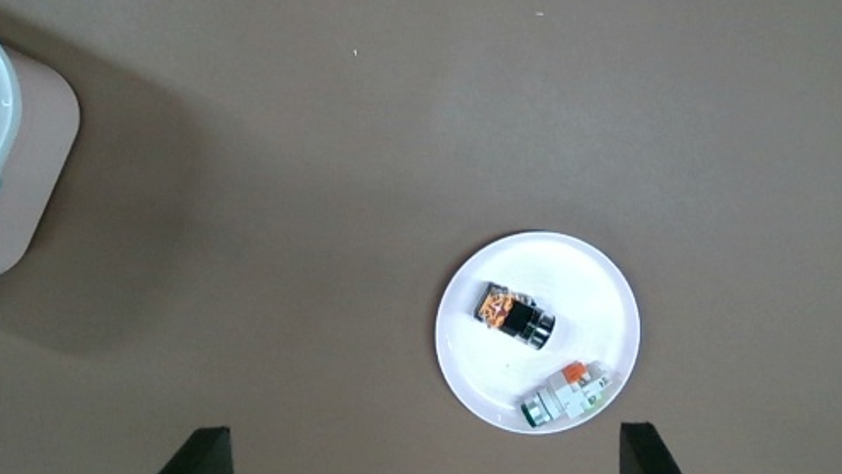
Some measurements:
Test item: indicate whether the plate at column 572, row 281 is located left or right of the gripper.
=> right
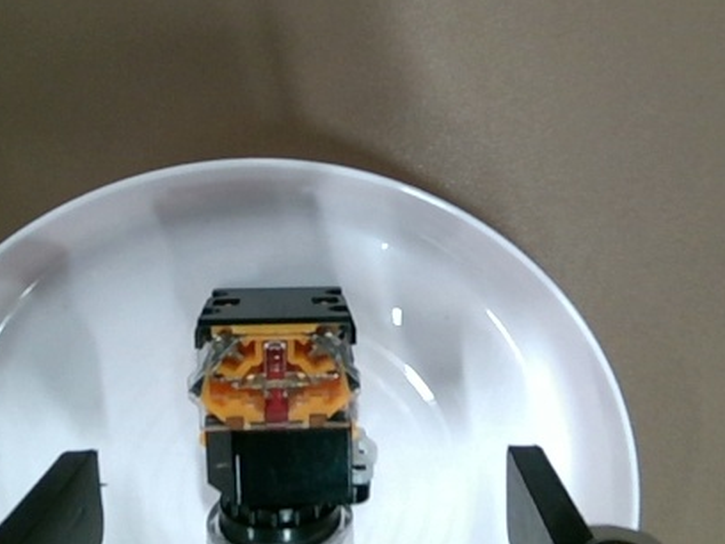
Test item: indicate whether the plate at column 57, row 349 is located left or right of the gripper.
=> left
